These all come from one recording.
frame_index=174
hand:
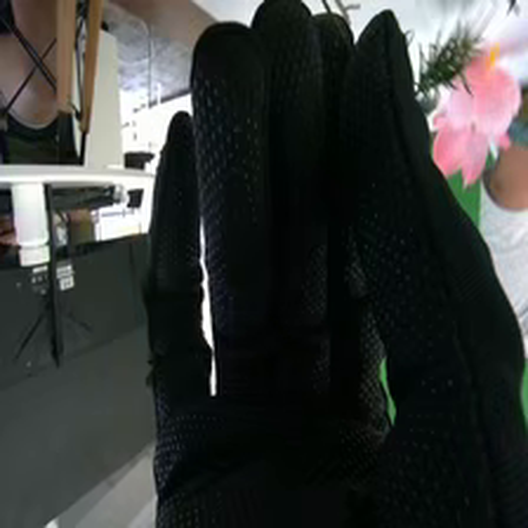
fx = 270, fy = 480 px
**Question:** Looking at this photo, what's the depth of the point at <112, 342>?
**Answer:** around 27.2 inches

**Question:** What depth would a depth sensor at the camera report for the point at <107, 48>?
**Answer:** around 65.7 inches

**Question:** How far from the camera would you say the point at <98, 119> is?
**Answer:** around 64.3 inches

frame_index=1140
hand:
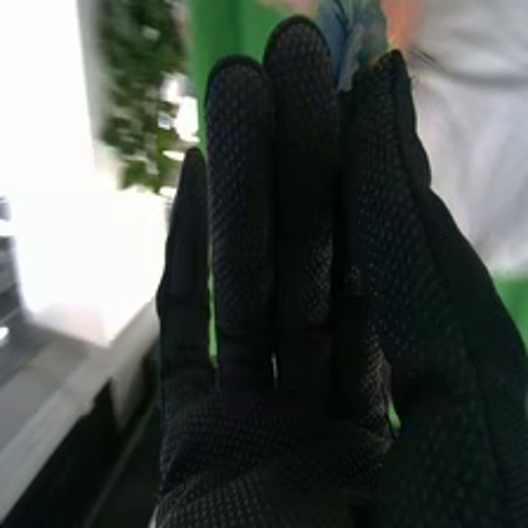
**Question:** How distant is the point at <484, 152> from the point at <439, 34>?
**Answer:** around 7.1 inches

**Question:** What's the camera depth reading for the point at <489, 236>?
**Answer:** around 24.3 inches

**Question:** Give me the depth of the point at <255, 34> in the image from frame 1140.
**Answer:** around 44.1 inches

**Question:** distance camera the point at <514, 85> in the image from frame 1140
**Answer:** around 20.6 inches

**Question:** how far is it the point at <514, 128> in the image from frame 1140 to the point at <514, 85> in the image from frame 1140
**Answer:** around 2.0 inches

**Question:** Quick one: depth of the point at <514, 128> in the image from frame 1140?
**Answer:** around 21.4 inches

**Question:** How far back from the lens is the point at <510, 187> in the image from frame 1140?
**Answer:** around 22.8 inches

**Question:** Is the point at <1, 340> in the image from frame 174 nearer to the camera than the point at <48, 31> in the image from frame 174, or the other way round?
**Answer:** the point at <1, 340> in the image from frame 174

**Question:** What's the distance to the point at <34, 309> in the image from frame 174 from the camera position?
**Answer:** around 23.0 inches

